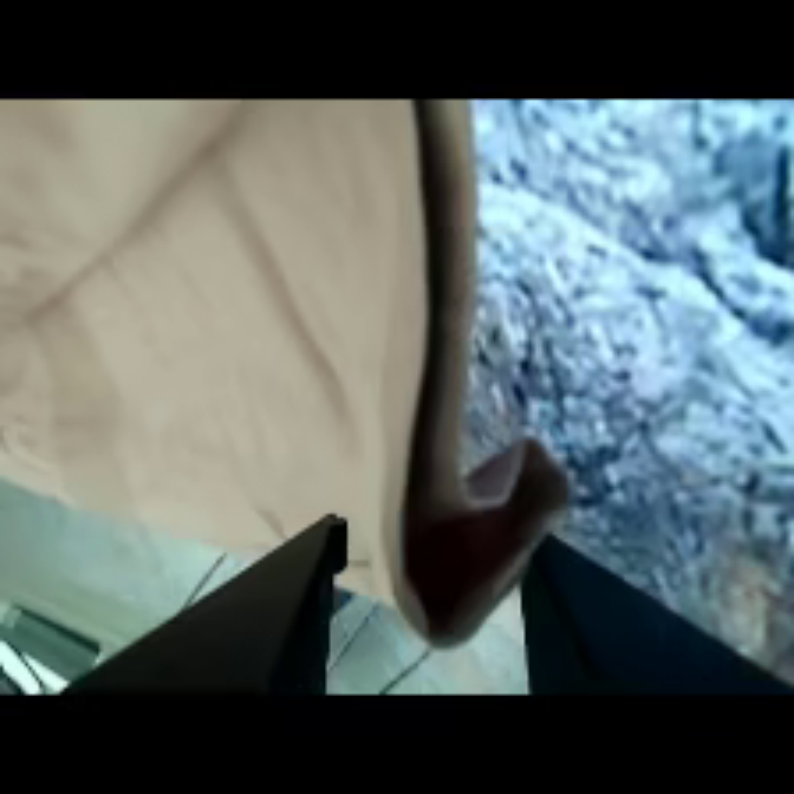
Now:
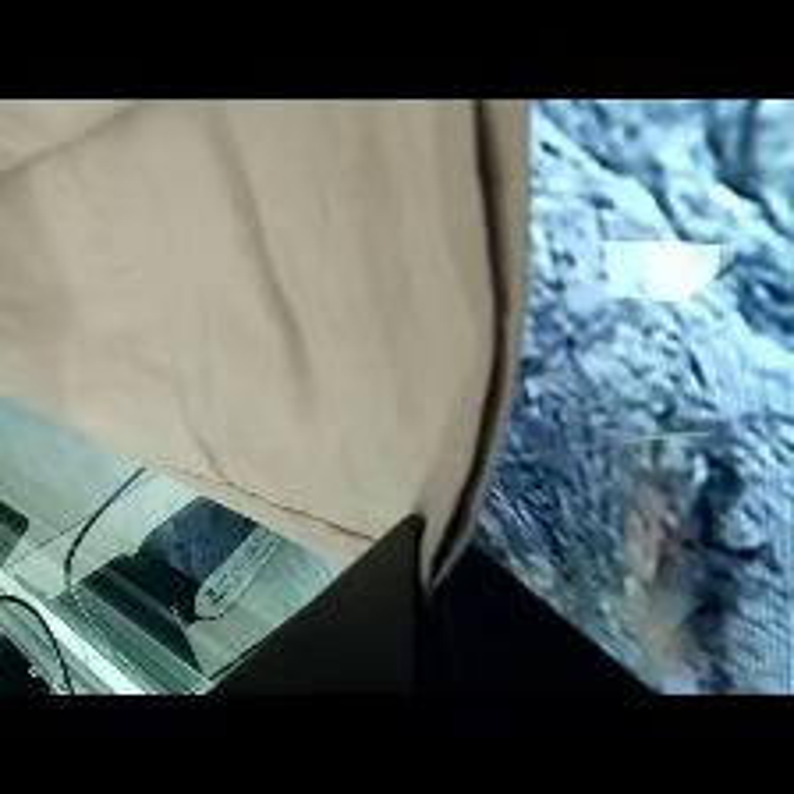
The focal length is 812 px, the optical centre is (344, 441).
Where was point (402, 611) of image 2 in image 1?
on the gripper
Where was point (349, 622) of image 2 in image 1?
on the gripper
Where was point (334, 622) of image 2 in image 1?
on the gripper
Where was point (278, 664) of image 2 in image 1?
on the gripper
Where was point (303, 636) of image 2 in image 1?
on the gripper
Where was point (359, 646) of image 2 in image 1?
on the gripper
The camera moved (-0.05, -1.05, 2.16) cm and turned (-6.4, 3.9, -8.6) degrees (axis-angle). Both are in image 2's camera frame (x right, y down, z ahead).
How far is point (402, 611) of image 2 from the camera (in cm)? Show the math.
Same point in image 1: it moves with the camera, so can't triangulate
Estimated depth ≈ 12.2 cm
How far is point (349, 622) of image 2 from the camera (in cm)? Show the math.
Same point in image 1: it moves with the camera, so can't triangulate
Estimated depth ≈ 11.8 cm
